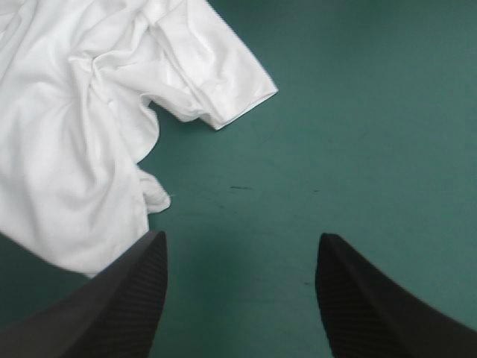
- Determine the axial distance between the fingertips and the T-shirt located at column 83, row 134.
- Approx. 8.1 in.
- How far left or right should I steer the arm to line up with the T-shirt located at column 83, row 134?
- Close to 5.4 in left.
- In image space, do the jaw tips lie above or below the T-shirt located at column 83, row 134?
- The jaw tips appear below the T-shirt located at column 83, row 134 in the picture.
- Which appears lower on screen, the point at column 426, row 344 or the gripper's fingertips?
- In the image, the point at column 426, row 344 appears lower than the gripper's fingertips.
